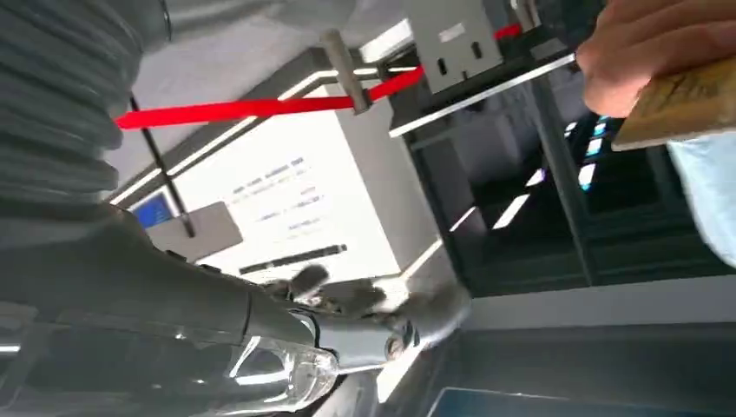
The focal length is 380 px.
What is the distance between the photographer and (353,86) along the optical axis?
1.449 m

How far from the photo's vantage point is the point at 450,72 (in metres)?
1.061

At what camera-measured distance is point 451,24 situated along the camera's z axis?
1033mm

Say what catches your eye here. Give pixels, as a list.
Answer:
- card [690,99]
